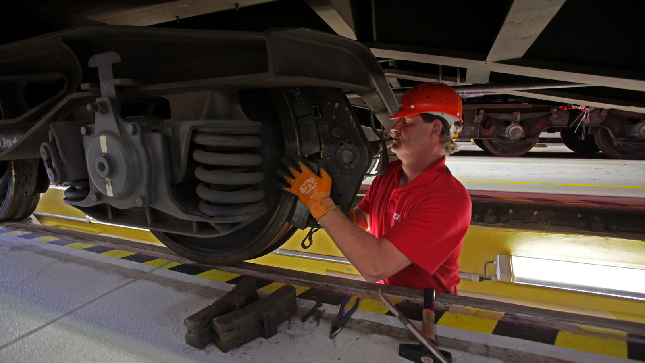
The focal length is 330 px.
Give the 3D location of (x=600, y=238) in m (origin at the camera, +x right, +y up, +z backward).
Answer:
(2.91, -0.60, -3.47)

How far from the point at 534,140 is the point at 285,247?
458 centimetres

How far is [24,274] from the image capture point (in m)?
1.90

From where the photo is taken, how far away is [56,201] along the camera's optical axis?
5.66m

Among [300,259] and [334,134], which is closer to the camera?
[334,134]

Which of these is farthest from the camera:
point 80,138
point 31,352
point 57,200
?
point 57,200

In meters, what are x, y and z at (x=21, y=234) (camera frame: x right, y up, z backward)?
(-2.39, -0.42, -2.64)

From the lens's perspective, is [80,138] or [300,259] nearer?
[80,138]

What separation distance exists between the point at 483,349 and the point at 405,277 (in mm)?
645

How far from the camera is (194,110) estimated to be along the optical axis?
1.52 metres

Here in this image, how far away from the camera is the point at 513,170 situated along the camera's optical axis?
7.20m

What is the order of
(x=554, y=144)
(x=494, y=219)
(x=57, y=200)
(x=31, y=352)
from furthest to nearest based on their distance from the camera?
(x=554, y=144), (x=57, y=200), (x=494, y=219), (x=31, y=352)

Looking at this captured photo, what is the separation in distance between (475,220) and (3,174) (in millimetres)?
4877

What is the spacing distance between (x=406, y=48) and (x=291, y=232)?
1.22m

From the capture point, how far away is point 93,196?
157cm

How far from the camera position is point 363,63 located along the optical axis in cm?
154

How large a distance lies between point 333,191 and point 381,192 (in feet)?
2.04

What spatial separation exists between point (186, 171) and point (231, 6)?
30.9 inches

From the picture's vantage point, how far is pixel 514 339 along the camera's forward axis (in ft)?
4.11

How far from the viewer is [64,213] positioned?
5.64 m

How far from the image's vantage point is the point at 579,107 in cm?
502

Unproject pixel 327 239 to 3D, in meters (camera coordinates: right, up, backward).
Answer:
(0.06, -0.69, -3.96)

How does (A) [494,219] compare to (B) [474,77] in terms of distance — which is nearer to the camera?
(B) [474,77]
